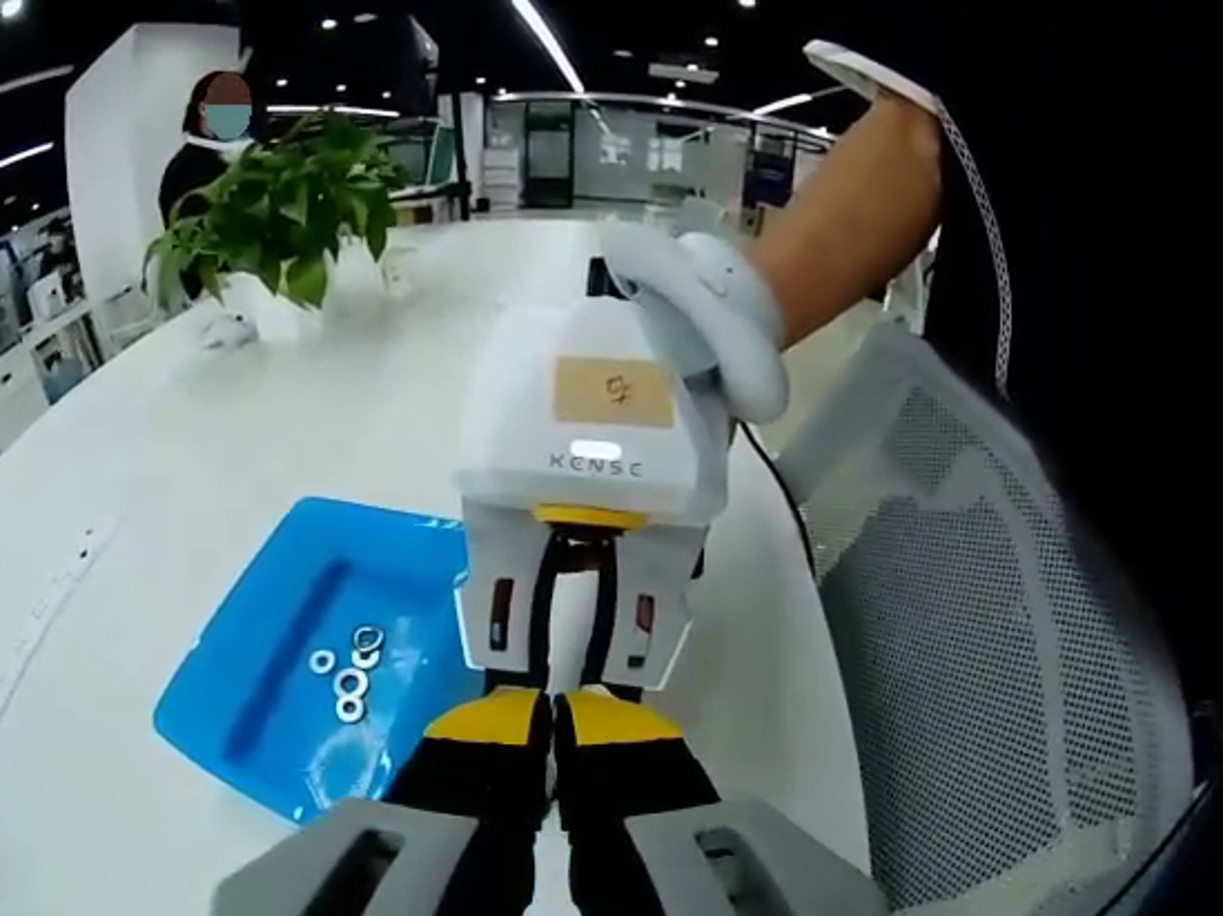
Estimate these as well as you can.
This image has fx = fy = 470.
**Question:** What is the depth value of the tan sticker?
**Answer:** 98 mm from the camera.

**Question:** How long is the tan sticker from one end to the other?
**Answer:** 25 mm end to end.

